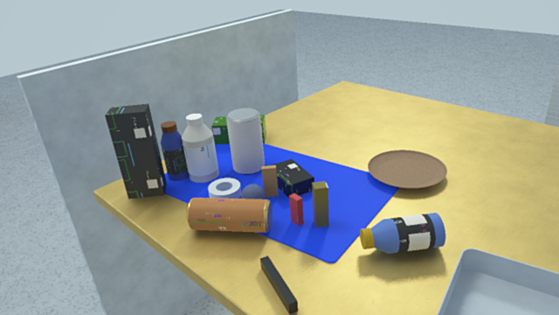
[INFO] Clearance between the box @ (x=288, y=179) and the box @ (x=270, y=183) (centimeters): 0.9
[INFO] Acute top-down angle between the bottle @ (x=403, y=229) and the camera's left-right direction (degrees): 6
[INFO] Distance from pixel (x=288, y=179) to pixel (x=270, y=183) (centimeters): 3.5
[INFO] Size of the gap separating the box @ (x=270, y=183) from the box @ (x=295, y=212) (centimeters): 7.6
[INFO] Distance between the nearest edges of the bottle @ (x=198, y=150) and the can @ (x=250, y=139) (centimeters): 3.0
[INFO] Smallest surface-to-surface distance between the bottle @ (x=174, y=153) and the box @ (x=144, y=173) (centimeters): 1.7
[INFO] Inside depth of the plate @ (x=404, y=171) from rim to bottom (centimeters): 0.9
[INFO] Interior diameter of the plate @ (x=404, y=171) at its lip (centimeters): 14.3
